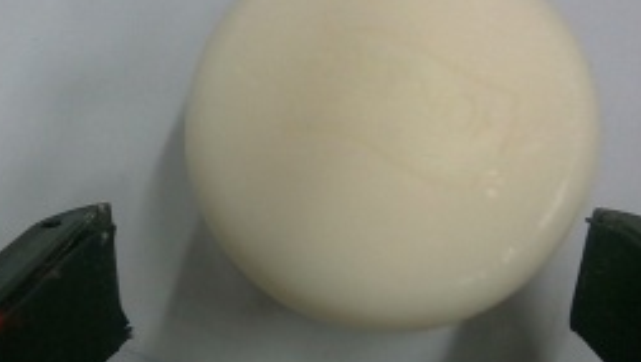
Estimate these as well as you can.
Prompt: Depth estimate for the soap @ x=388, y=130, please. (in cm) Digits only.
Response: 8.3

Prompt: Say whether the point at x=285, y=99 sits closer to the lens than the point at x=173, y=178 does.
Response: yes

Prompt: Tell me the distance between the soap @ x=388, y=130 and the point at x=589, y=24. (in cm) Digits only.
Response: 7.2

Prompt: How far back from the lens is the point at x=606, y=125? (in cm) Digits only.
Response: 12.2

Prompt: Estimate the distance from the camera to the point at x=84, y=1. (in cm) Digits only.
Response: 13.0

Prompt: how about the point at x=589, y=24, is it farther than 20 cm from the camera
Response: no

